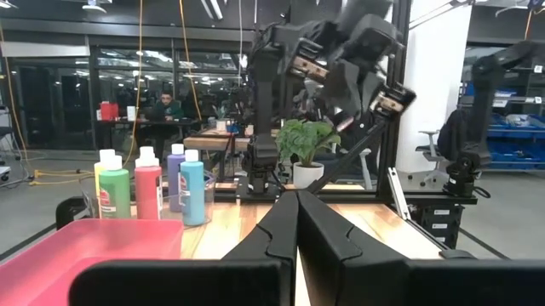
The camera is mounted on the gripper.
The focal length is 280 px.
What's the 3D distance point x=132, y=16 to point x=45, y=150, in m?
2.49
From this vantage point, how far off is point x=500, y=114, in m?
4.01
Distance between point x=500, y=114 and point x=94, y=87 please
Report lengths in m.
6.10
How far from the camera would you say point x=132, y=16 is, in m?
4.11
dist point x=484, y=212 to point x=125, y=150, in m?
4.63
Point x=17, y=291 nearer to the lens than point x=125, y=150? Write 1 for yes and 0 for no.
1
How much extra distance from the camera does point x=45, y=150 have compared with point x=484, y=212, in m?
1.20
